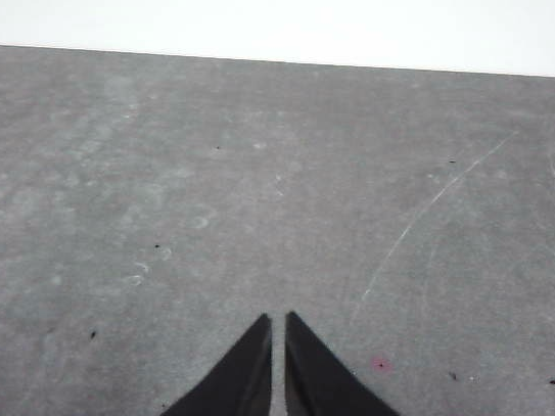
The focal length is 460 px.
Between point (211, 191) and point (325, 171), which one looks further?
point (325, 171)

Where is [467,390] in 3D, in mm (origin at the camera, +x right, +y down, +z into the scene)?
(97, 93, 234)

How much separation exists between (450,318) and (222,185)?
20.8cm

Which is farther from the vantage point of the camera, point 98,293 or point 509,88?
point 509,88

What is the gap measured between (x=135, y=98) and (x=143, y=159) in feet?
0.50

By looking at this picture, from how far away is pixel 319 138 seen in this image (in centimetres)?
47.3

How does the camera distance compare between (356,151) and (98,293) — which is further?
(356,151)

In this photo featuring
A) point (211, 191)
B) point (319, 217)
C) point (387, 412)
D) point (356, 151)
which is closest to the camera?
point (387, 412)

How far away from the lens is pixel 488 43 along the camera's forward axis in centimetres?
62.7

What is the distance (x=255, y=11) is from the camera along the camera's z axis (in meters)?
0.63

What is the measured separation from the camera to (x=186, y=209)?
360 mm

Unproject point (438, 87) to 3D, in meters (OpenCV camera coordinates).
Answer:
(0.212, -0.158, 0.612)

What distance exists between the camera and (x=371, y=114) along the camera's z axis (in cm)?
52.7

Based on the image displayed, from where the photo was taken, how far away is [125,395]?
226mm

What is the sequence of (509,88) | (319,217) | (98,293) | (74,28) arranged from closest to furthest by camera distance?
(98,293) → (319,217) → (509,88) → (74,28)

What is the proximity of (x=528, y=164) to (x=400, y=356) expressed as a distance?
0.28 metres

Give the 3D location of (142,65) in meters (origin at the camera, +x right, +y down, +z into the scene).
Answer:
(-0.185, -0.195, 0.638)

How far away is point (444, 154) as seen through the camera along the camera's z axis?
452 mm

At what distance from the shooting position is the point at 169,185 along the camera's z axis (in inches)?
15.25

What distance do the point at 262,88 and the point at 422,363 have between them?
0.42m

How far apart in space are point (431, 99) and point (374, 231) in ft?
0.98

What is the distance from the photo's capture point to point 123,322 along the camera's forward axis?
0.863 feet

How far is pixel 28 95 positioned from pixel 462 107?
0.51m
